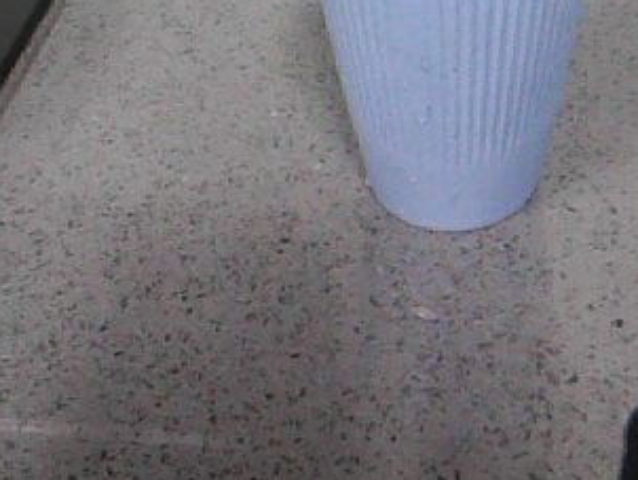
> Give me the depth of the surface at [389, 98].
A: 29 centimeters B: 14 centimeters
A
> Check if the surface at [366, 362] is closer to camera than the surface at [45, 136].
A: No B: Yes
B
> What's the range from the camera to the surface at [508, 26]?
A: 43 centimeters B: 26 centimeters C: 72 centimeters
B
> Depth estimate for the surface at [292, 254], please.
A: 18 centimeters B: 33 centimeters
B
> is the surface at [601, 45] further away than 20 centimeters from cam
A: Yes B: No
A
